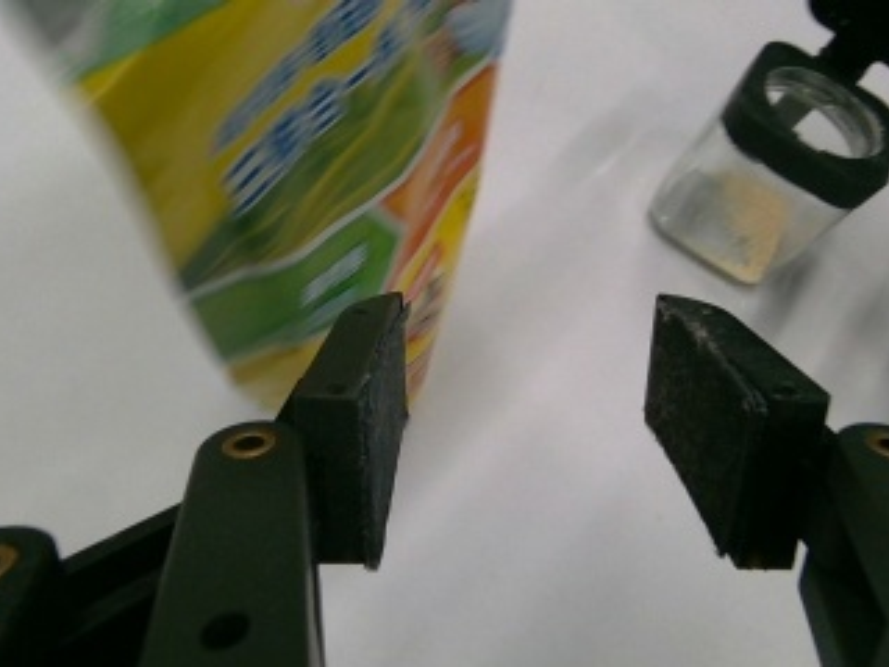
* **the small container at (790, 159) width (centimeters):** 6.8
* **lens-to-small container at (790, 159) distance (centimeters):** 25.0
